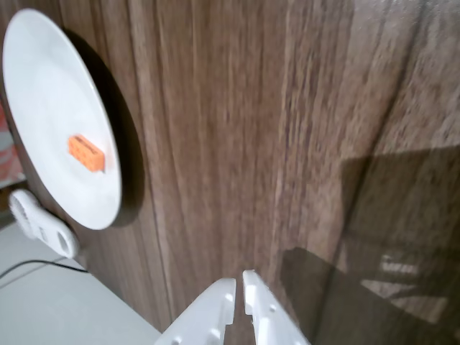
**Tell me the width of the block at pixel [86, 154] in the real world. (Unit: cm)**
2.0 cm

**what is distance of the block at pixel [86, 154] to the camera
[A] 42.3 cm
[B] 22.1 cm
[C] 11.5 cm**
B

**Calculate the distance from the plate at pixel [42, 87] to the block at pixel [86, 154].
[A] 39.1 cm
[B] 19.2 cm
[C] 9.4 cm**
C

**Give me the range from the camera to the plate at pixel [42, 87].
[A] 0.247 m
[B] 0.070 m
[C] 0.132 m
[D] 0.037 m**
A

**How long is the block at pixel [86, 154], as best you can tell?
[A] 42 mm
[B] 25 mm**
A

